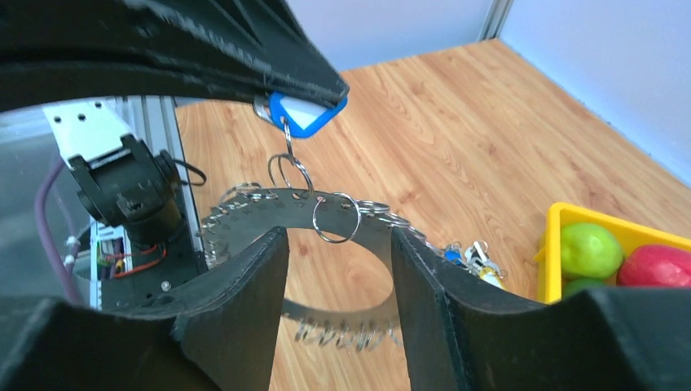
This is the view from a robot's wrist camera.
To get the green fruit seen at [591, 248] to the horizontal middle of the wrist-camera image, which way does it need to be moved sideways?
Answer: left
As seen in the frame, on which horizontal side of the yellow tray seen at [634, 235] are the fingertips?
Answer: left
Would advancing the gripper 0.11 m along its pointing direction leave the fingertips short of the point level with the yellow tray seen at [634, 235]? (yes/no)
Answer: yes
